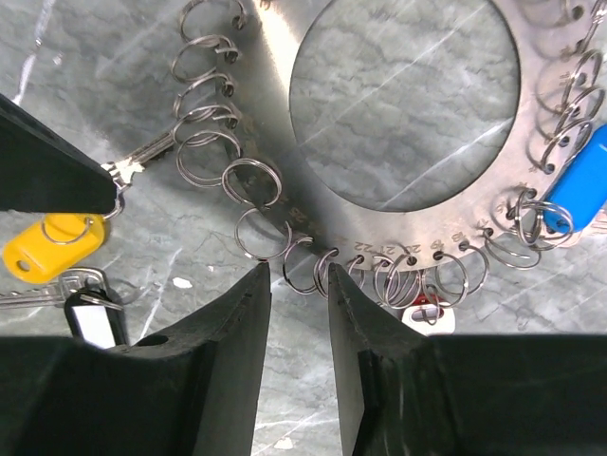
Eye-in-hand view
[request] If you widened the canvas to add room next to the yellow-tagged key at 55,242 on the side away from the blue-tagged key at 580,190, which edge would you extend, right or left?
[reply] left
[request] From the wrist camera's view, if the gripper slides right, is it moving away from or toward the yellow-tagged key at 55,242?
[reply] away from
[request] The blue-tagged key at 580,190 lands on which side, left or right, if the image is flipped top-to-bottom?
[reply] right
